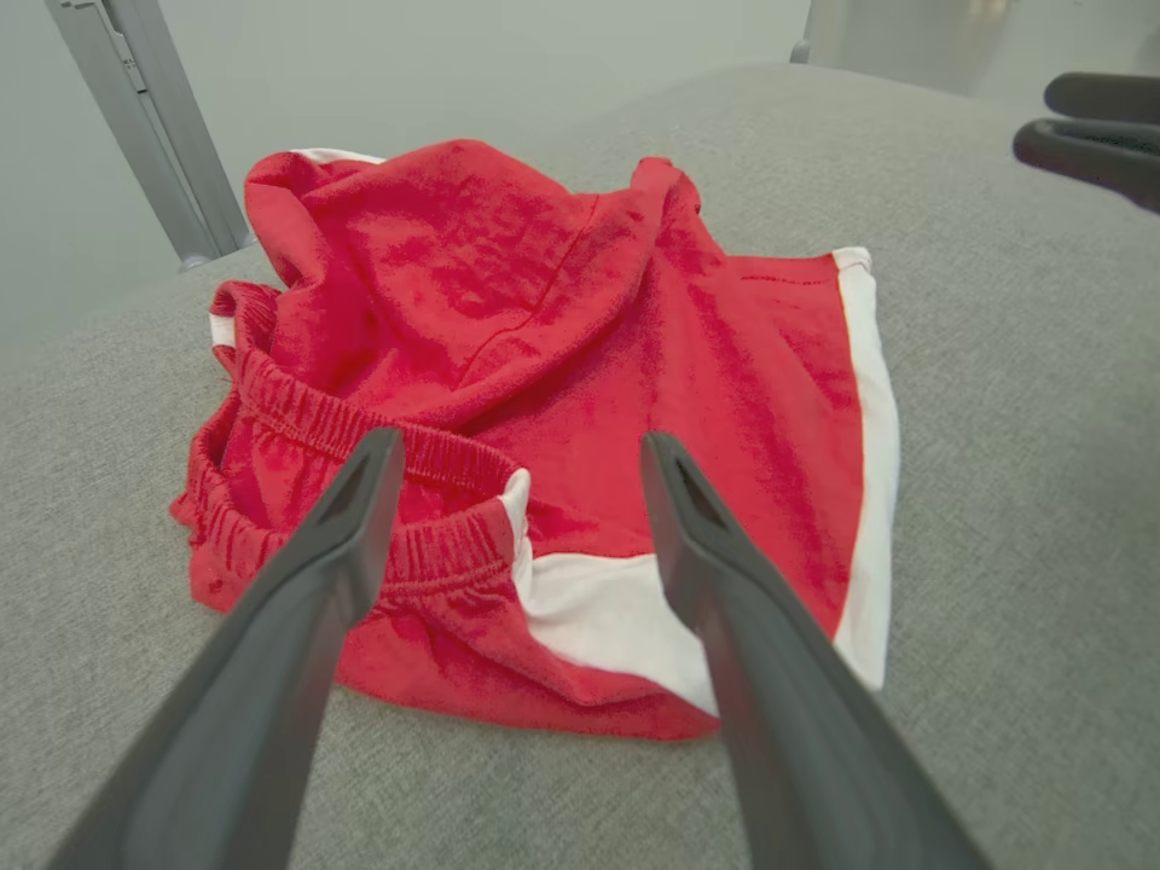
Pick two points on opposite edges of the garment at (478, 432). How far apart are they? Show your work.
Physical size ≈ 22.1 cm
Endpoints: (218, 408), (899, 471)
Size in pixels = √((899 − 218)² + (471 − 408)²) = 684 px
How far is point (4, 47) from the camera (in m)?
0.434
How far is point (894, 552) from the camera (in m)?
0.176
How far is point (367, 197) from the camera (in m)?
0.236
